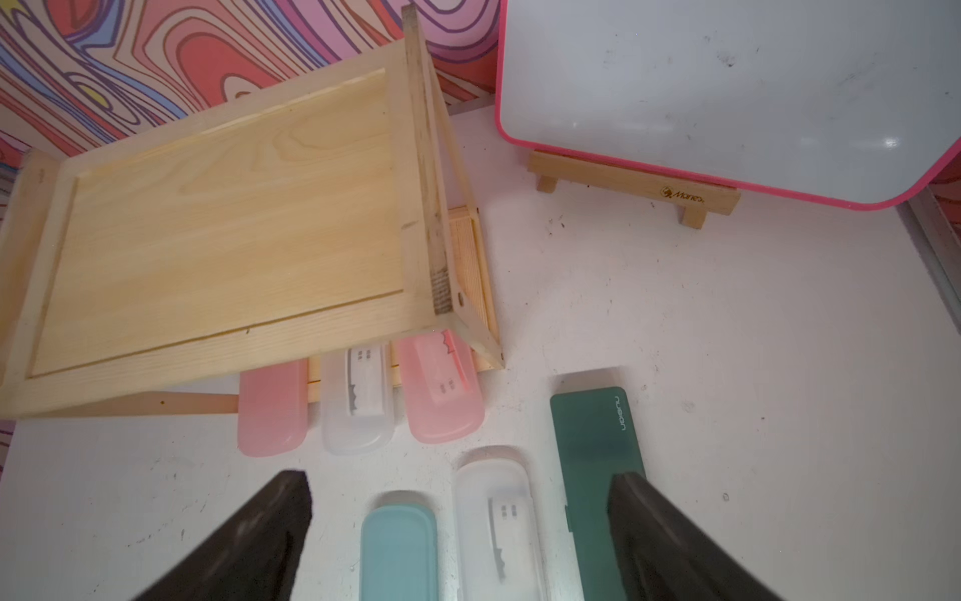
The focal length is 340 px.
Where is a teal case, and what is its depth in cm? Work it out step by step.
Pixel: (398, 531)
Edges: (360, 552), (436, 552)
Span in the image = 436 - 360 = 76 px
Actual span ≈ 7.6 cm
Depth = focal length · actual span / span in the image = 340 · 7.6 / 76 = 34.0 cm
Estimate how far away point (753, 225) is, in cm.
34.6
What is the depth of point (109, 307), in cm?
21.3
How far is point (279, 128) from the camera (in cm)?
22.5
